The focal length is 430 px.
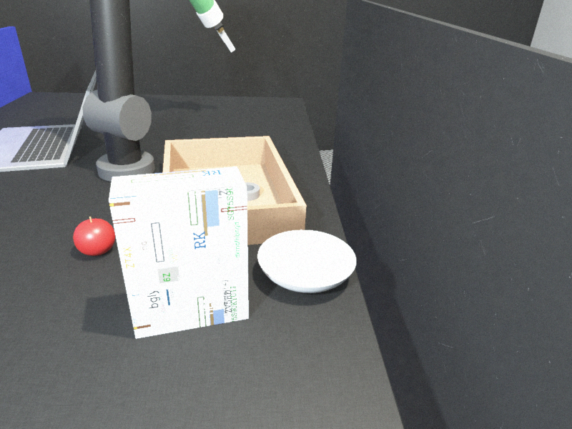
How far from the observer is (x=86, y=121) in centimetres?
97.4

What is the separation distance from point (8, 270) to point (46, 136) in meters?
0.641

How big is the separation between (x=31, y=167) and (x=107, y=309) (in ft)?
1.982

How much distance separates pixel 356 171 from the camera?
1.407 m

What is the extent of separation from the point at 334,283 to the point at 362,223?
0.702 m

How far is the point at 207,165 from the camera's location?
1.093 meters

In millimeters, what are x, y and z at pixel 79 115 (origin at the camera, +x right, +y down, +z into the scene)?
(-494, -237, 1021)

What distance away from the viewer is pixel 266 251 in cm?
73.1

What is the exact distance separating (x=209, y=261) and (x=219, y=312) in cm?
9.2

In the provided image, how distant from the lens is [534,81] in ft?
1.599

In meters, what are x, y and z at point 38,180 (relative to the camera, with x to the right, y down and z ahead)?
(-0.583, -0.080, 1.002)

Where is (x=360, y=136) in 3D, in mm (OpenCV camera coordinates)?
(236, -247, 1359)

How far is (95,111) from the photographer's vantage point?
0.949 metres

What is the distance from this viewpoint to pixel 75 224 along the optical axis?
2.756ft

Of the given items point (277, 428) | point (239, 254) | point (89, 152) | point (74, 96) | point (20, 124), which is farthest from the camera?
point (74, 96)

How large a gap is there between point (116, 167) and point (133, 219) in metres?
0.554

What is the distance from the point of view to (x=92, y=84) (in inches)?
42.00

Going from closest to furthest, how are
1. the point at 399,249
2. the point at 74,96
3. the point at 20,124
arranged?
the point at 399,249, the point at 20,124, the point at 74,96

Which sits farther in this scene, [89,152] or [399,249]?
[89,152]

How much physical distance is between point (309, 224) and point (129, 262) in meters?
0.421

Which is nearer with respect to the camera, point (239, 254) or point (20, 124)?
point (239, 254)

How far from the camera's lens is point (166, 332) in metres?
0.596
